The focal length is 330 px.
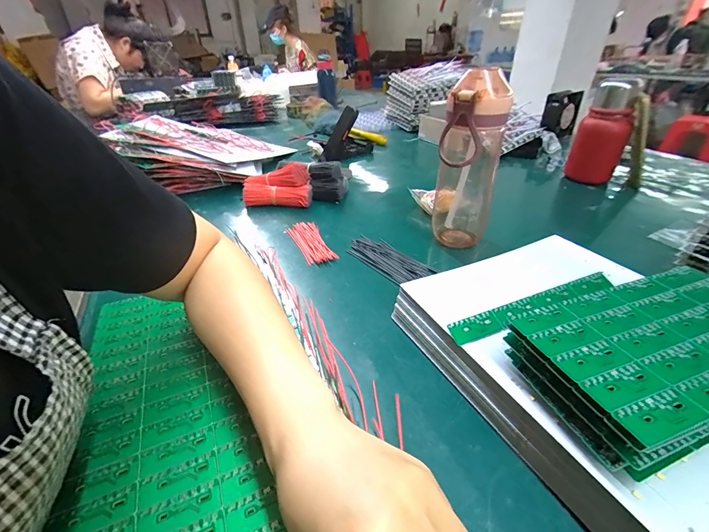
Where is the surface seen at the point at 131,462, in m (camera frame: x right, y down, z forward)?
(-0.153, 0.135, 0.227)

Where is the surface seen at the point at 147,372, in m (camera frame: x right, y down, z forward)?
(-0.181, 0.094, 0.291)

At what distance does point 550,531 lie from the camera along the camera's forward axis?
197 millimetres

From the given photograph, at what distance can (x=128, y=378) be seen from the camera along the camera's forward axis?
28.7 cm

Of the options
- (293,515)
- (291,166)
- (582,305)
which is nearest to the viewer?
(293,515)

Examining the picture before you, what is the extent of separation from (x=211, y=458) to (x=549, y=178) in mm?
828

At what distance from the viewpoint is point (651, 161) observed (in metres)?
0.777

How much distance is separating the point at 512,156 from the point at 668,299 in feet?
2.163

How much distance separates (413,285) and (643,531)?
0.762 feet

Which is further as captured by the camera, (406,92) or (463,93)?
(406,92)

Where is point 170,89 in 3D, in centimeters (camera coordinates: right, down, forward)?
(-75.3, -72.0, 135.7)

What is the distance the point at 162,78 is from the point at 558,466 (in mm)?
1685

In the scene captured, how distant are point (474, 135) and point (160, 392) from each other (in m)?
0.401

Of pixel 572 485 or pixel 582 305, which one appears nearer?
pixel 572 485

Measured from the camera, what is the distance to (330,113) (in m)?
1.067

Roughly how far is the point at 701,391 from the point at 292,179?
0.554 m

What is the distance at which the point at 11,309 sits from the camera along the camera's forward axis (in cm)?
17.5

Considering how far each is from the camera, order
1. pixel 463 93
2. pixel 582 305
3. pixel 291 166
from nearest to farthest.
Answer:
pixel 582 305
pixel 463 93
pixel 291 166

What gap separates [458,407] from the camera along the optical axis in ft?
0.872

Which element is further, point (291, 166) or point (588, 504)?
point (291, 166)

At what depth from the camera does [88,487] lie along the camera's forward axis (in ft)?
0.704

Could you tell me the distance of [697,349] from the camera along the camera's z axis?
21.2 centimetres

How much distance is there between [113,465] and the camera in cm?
22.6
